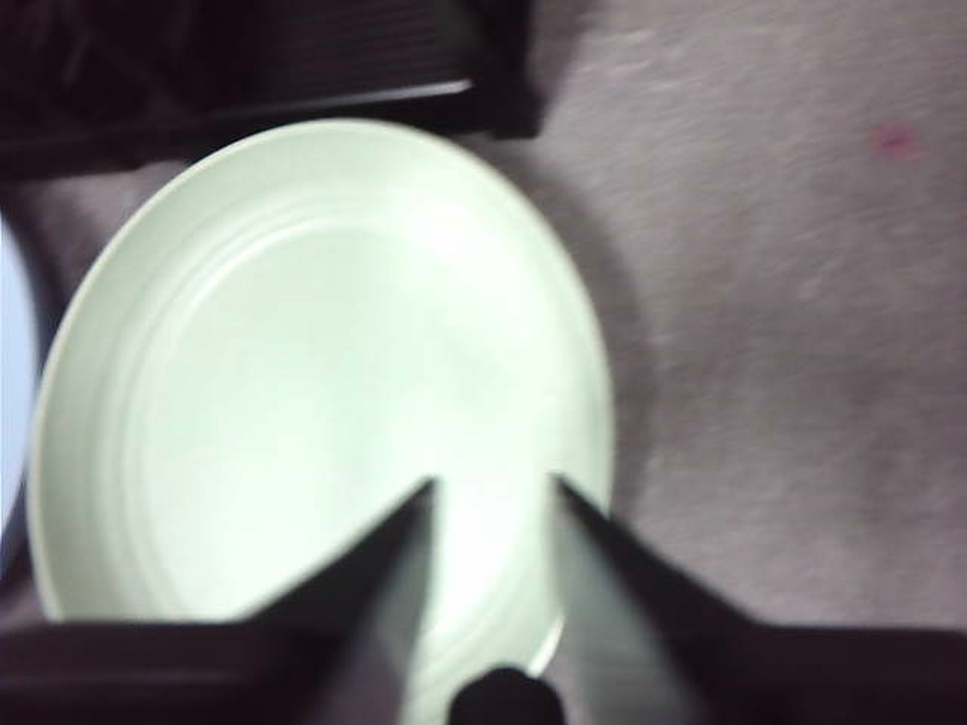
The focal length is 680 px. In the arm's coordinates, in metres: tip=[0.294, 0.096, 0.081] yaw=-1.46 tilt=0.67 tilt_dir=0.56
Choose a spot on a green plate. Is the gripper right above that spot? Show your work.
Green plate: at (319, 364)
Going straight down, the gripper lands at: (573, 501)
Error right in the image ≈ -0.090 m
Error up in the image ≈ 0.045 m
Image right, in the arm's axes = (cos(yaw), sin(yaw)) = (cos(-1.46), sin(-1.46)) = (0.111, -0.994)
Image up, in the arm's axes = (-sin(yaw), cos(yaw)) = (0.994, 0.111)
Move = error right * image right + error up * image up = -0.090 * (0.111, -0.994) + 0.045 * (0.994, 0.111) = (0.035, 0.094) m
New position = tip + move = (0.294, 0.096) + (0.035, 0.094) = (0.329, 0.190) m
Distance to move = sqrt(0.035^2 + 0.094^2) = 0.100 m
Lined up (within 0.02 m)? 0.100 >= 0.02, so no
